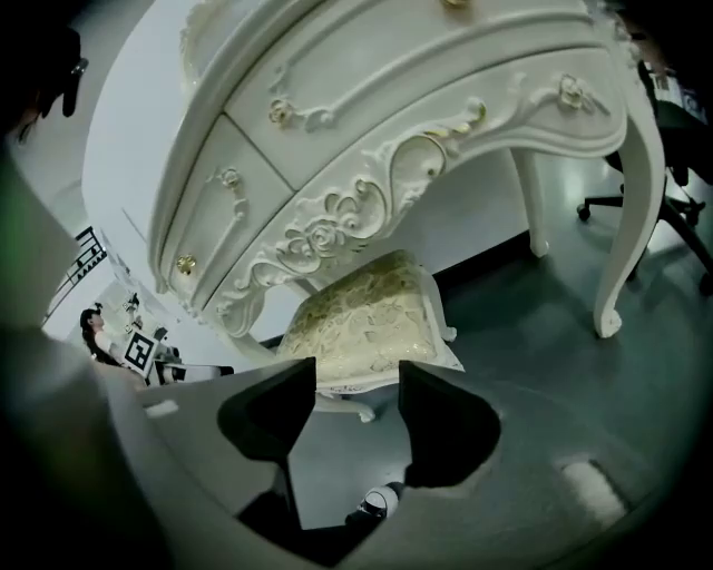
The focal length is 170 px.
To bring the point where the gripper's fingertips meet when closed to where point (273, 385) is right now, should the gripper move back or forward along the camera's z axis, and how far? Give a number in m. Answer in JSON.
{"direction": "back", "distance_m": 0.050}

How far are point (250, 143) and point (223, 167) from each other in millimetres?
42

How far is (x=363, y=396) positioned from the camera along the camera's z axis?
60.5 centimetres

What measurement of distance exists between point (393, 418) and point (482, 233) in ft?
2.412

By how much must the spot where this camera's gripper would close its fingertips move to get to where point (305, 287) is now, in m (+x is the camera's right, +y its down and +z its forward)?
(-0.216, -0.032, 0.621)

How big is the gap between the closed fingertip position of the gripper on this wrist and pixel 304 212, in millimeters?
135

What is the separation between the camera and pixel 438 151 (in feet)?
0.322

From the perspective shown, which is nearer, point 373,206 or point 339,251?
point 373,206

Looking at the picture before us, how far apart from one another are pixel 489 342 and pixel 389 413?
42.2 cm

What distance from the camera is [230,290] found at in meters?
0.229

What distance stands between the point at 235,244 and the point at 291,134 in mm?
145

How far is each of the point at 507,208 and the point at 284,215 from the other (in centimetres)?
69.5

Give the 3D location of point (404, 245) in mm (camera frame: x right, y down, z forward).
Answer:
(183, -142, 614)

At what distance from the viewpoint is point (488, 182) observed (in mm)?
413

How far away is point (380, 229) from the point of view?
5.89 inches

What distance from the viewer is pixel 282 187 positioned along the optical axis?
5.55 inches

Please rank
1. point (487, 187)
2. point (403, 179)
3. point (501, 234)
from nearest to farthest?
point (403, 179), point (487, 187), point (501, 234)

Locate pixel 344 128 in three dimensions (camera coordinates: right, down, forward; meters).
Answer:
(-0.009, -0.117, 0.101)

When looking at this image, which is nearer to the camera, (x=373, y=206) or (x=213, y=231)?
(x=373, y=206)

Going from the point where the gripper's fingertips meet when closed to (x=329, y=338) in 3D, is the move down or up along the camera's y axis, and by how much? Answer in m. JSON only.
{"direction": "down", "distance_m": 0.036}

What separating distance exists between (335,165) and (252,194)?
93mm

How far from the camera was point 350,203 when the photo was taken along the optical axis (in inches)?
5.41

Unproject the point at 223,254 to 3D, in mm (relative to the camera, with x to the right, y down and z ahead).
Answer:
(-180, -39, 193)

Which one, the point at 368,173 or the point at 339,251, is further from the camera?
the point at 339,251

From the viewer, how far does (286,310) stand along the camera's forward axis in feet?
3.189

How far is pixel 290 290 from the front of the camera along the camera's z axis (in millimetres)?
838

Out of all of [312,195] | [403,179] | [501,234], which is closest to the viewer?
[403,179]
